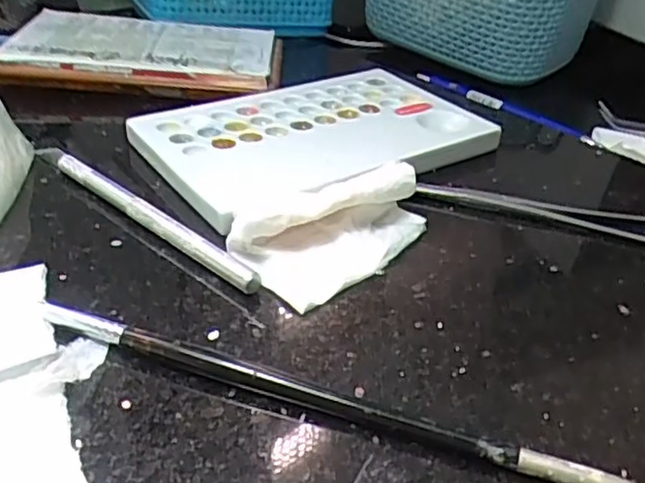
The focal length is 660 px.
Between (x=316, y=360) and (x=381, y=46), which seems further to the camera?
(x=381, y=46)

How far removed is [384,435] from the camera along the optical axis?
0.172 m

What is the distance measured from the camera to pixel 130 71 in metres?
0.348

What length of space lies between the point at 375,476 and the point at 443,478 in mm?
17

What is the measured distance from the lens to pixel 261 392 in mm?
180

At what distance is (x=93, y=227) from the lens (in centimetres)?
24.5

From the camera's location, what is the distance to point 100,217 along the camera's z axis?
25.3cm

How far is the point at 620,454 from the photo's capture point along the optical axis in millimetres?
173

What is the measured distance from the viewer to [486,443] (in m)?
0.165

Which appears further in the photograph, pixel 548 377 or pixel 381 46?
pixel 381 46

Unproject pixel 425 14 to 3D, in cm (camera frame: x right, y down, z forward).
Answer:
(7.3, -16.1, 46.5)

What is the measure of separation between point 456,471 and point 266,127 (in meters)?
0.187

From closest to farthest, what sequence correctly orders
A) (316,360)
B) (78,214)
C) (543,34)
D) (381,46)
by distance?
(316,360)
(78,214)
(543,34)
(381,46)

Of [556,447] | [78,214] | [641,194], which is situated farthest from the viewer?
[641,194]

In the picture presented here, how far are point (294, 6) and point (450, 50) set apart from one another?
0.376ft

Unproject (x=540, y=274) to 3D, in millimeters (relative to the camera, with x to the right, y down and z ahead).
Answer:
(79, 12, 237)

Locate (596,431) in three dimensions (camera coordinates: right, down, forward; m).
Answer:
(0.074, 0.051, 0.178)

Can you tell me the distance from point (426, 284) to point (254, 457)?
91mm

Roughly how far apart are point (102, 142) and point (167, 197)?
111 millimetres

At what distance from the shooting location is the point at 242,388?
0.596 ft

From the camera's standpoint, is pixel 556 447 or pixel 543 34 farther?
pixel 543 34

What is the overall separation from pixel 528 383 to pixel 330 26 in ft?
1.179

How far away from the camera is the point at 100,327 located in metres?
0.193
